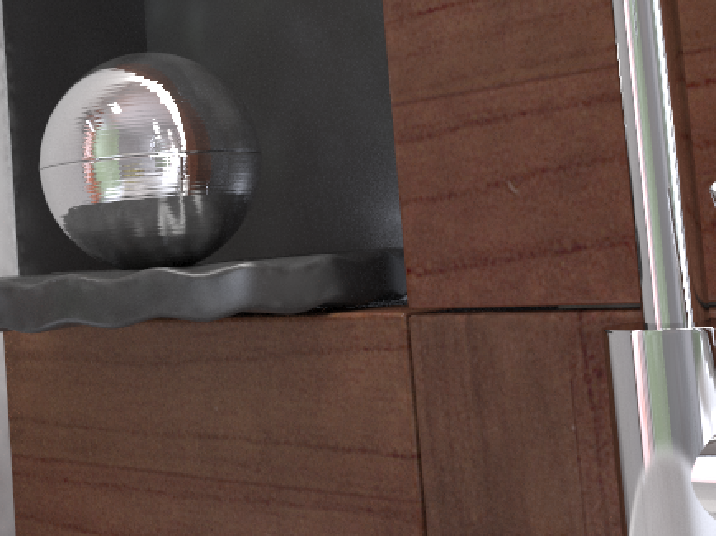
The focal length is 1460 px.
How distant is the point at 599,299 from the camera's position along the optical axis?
0.51m

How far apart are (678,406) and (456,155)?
168 millimetres

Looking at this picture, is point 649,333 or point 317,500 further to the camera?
point 317,500

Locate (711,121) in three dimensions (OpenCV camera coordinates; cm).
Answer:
(11, -5, 47)

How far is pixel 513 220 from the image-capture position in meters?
0.53

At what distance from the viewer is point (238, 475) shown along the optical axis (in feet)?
2.17

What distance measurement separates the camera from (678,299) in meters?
0.42

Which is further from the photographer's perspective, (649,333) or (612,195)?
(612,195)

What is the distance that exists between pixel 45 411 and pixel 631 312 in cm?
38

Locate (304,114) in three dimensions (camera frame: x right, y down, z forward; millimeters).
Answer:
(-29, -83, 786)

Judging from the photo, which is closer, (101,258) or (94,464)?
(101,258)

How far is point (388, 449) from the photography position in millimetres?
591

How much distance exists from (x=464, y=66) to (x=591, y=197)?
74 millimetres

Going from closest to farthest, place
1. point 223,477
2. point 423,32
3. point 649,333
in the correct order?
point 649,333 < point 423,32 < point 223,477

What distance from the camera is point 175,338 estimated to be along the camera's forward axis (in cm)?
69

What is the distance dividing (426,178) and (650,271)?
0.50 ft

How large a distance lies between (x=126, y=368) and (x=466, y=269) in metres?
0.23

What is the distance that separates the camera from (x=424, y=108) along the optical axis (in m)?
0.56

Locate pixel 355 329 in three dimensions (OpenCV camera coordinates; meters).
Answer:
(0.00, 0.02, 0.60)

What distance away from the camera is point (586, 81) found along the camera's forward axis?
1.66 feet

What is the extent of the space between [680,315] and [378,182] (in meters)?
0.34

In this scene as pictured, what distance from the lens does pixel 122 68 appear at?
65 cm

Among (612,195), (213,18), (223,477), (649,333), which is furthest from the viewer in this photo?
(213,18)
